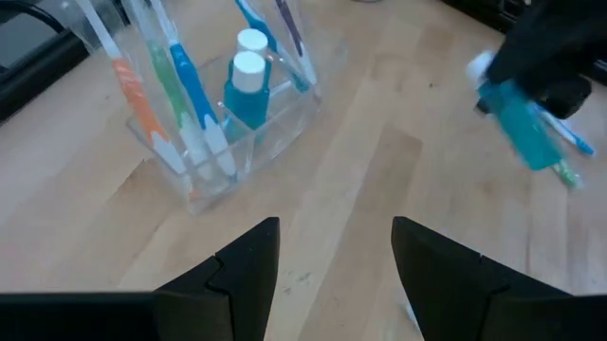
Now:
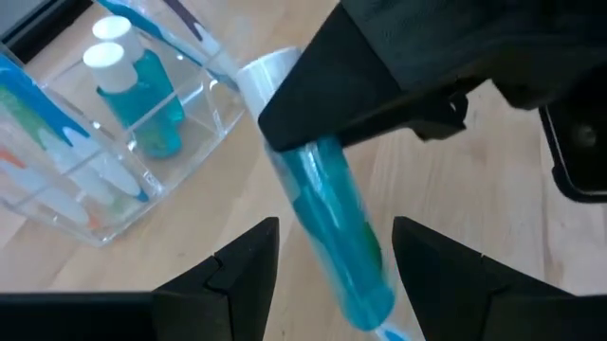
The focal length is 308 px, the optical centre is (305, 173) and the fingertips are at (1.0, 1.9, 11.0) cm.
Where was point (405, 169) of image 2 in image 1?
[435, 183]
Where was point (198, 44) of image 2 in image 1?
[298, 58]
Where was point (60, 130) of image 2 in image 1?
[202, 115]
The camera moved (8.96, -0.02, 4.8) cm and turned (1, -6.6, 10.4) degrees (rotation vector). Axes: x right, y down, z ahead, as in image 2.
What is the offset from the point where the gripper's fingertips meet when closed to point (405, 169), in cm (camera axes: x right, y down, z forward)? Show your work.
Same point in image 1: (435, 183)
Lens distortion: small
With the camera's turn undone = (435, 183) rotated by (-1, 6.6, -10.4) degrees = (479, 161)
Disparity in x = 479 − 405 = 74 px
Pixels from centre = 479 − 305 = 174 px
Depth = (focal length × move right − pixels from centre × move ahead) ÷ disparity = (308 × 8.96 − 174 × 4.8) ÷ 74 = (2759.68 − 835.2) ÷ 74 = 1924.48 ÷ 74 = 26.0 cm
Right of the camera = (x − centre x) × depth ÷ focal length = (405 − 305) × 26.0 ÷ 308 = 8.4 cm
Down from the camera = (y − centre y) × depth ÷ focal length = (169 − 173) × 26.0 ÷ 308 = -0.3 cm
From the fingertips = (right, down, depth) − fingertips = (8.4, -0.3, 26.0) − (1.0, 1.9, 11.0) = (7.4, -2.2, 15.0) cm
Would the fingertips close on that exact spot? no
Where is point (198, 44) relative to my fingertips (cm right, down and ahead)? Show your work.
Same point in image 1: (298, 58)
Lens distortion: small
With the camera's turn undone = (298, 58) rotated by (-1, 6.6, -10.4) degrees = (313, 64)
Disparity in x = 313 − 198 = 115 px
Pixels from centre = 313 − 305 = 8 px
Depth = (focal length × move right − pixels from centre × move ahead) ÷ disparity = (308 × 8.96 − 8 × 4.8) ÷ 115 = (2759.68 − 38.4) ÷ 115 = 2721.28 ÷ 115 = 23.7 cm
Right of the camera ≈ -8.3 cm
Down from the camera ≈ -10.1 cm
From the fingertips = (right, down, depth) − fingertips = (-8.3, -10.1, 23.7) − (1.0, 1.9, 11.0) = (-9.3, -12.0, 12.7) cm
Would the fingertips close on that exact spot? no
